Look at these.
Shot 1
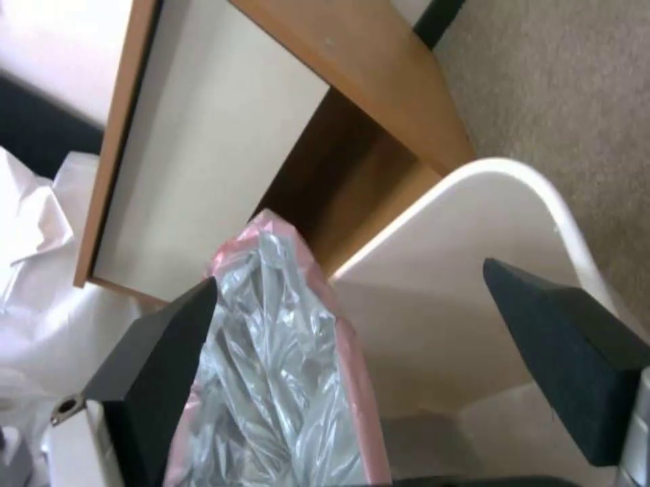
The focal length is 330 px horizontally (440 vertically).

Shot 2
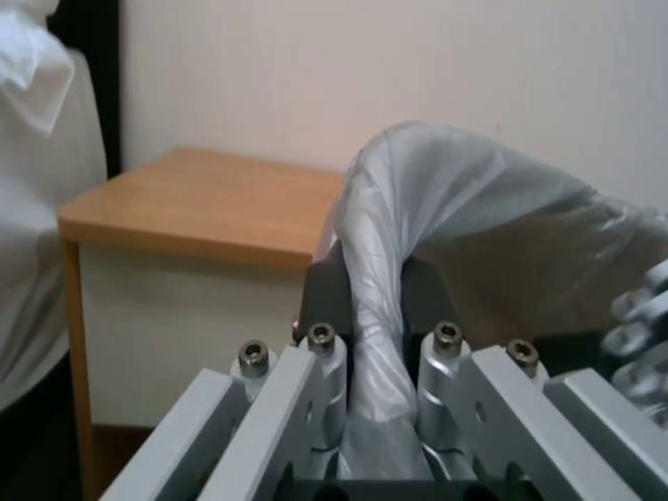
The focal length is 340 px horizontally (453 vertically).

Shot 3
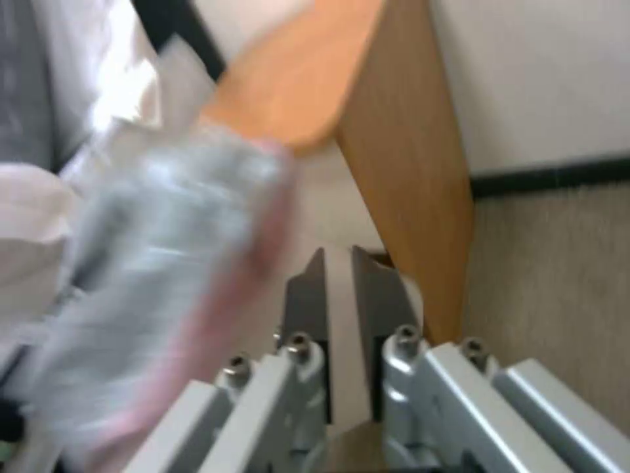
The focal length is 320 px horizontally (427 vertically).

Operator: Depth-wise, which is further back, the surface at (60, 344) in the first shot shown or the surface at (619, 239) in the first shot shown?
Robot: It's the surface at (60, 344) in the first shot shown.
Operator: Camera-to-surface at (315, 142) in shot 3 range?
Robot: 12.8 inches from the camera.
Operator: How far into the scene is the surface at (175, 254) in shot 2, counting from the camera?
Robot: It's 11.3 inches away.
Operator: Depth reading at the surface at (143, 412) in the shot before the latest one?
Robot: Somewhere near 12.9 inches.
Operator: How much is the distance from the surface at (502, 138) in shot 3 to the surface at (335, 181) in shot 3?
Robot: 17.8 inches or so.
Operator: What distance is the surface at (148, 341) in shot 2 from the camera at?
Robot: 12.1 inches or so.
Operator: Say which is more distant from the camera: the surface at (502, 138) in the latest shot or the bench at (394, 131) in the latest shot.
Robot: I'd go with the surface at (502, 138) in the latest shot.
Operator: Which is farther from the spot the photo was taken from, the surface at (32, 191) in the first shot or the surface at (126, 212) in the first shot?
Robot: The surface at (32, 191) in the first shot sits farther back.
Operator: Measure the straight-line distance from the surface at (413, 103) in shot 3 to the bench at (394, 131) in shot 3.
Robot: About 3.2 inches.
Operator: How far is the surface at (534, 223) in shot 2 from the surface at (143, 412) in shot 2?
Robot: Looks like 13.8 inches.
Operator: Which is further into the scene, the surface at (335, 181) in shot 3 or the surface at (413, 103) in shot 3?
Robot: My answer is the surface at (413, 103) in shot 3.
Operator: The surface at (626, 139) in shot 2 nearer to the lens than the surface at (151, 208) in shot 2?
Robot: no
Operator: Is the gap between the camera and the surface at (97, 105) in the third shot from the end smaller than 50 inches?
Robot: yes
